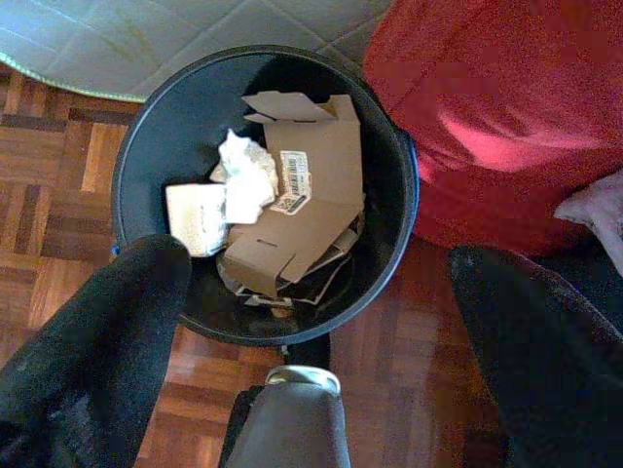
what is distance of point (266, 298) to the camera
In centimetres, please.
Point (266, 298) sits about 47.1 cm away.
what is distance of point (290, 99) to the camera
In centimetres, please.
Point (290, 99) sits about 41.2 cm away.
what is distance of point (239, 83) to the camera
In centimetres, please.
Point (239, 83) sits about 43.0 cm away.
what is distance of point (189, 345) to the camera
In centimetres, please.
Point (189, 345) sits about 65.2 cm away.
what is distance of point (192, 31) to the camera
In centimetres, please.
Point (192, 31) sits about 46.0 cm away.
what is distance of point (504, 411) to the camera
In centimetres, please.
Point (504, 411) sits about 7.7 cm away.
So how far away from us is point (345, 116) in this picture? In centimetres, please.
42.1 cm, roughly.
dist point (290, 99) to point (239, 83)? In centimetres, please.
About 6.4 cm, straight-line.
